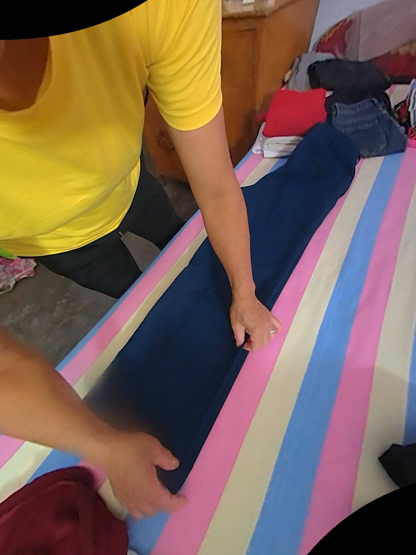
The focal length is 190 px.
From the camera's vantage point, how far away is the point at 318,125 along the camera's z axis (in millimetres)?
645

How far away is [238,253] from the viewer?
13.09 inches

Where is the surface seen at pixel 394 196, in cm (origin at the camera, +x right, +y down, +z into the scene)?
(57.1, -24.7, 57.4)

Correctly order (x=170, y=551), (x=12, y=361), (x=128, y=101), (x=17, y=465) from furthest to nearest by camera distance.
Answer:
(x=17, y=465) → (x=170, y=551) → (x=12, y=361) → (x=128, y=101)

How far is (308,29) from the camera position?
846mm

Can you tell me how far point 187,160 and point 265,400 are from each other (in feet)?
1.441

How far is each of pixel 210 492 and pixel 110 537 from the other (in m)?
0.143

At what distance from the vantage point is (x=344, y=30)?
799mm

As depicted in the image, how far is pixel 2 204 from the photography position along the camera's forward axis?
17.2 centimetres

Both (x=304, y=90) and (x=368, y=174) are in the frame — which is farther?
(x=304, y=90)

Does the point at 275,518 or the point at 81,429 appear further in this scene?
the point at 275,518

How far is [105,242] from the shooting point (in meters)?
0.441

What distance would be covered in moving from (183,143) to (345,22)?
1231mm

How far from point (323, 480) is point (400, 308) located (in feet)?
1.277

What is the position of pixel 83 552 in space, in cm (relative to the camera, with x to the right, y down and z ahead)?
(-15.6, 34.6, 23.6)

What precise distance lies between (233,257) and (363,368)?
318 mm

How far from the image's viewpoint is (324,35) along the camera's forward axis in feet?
2.764

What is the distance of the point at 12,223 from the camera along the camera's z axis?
19.0 centimetres

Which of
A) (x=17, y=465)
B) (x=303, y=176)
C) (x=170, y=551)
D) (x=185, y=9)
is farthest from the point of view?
(x=303, y=176)

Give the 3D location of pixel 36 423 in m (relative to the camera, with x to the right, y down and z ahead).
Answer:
(-0.210, 0.179, 0.230)

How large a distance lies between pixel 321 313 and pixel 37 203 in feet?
1.644

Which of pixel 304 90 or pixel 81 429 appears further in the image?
pixel 304 90

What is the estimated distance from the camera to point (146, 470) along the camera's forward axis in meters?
0.262
